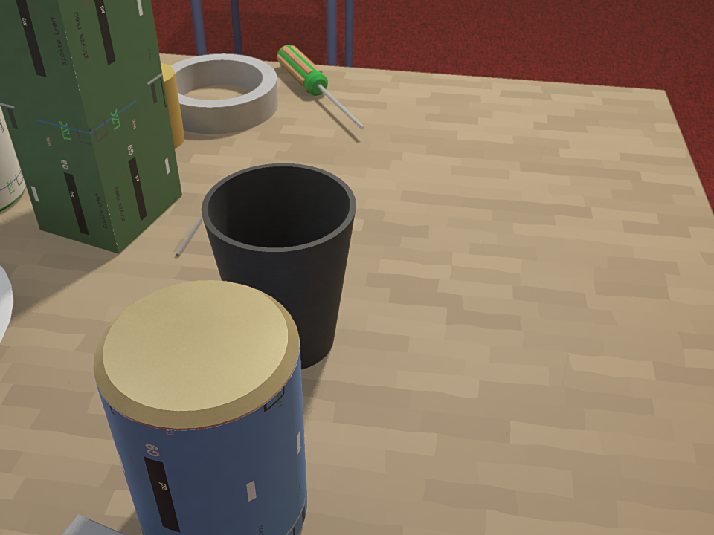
checking depth order, the can at (x=207, y=410) or the screwdriver at (x=309, y=76) nearer the camera?
=> The can.
Find the distance between the cup at (x=285, y=221) and the camera. Measure in meters.
=> 0.413 m.
How far is the spot at (x=169, y=81) from me, looking through this camera? Measure in meters.
=> 0.553 m.
I'd like the distance from the camera to the spot at (x=28, y=79). Measure in meters.
=> 0.419 m.
The spot at (x=297, y=495) nearer to the lens than the spot at (x=129, y=140)? Return a boolean.
=> True
